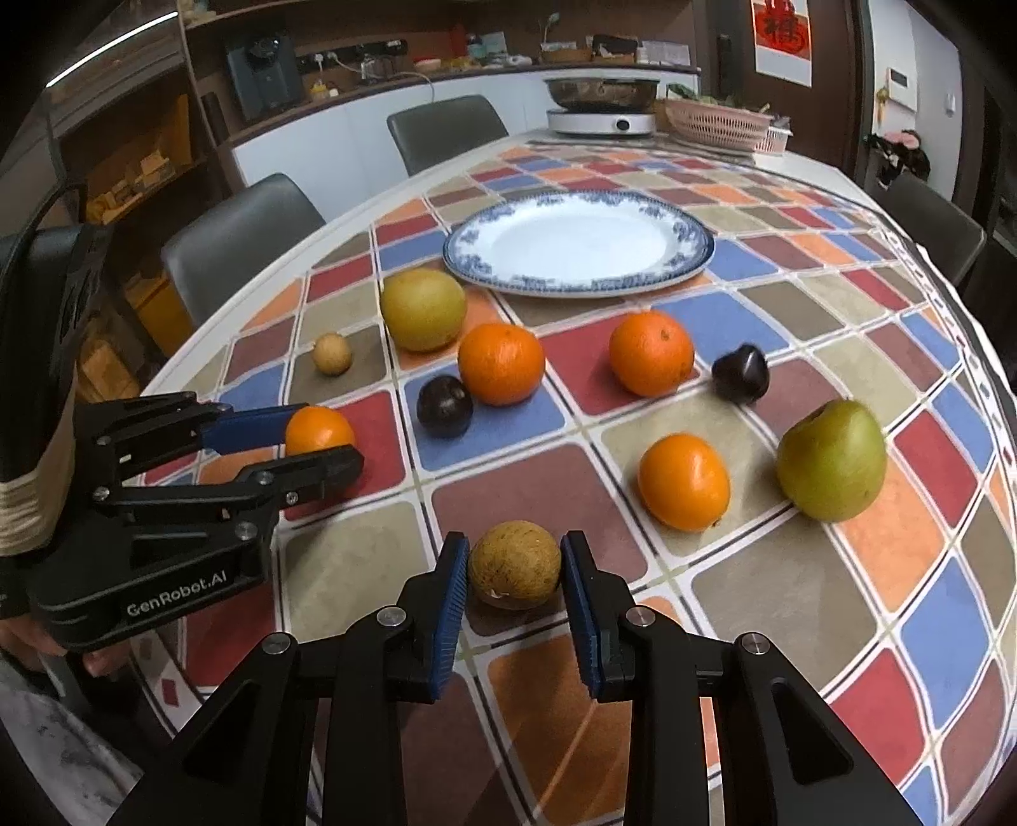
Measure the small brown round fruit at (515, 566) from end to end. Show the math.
Physical span ≈ 2.7 cm
Edges: (468, 566), (560, 566)
Apparent span = 560 - 468 = 92 px
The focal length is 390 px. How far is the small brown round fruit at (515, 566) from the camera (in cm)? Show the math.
Distance = focal length · physical span / apparent span = 390 · 2.7 / 92 = 11.4 cm
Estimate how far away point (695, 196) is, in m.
0.361
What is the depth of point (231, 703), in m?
0.045
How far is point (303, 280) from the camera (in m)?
0.340
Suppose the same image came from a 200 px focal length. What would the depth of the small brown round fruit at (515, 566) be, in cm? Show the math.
Distance = focal length · physical span / apparent span = 200 · 2.7 / 92 = 5.9 cm
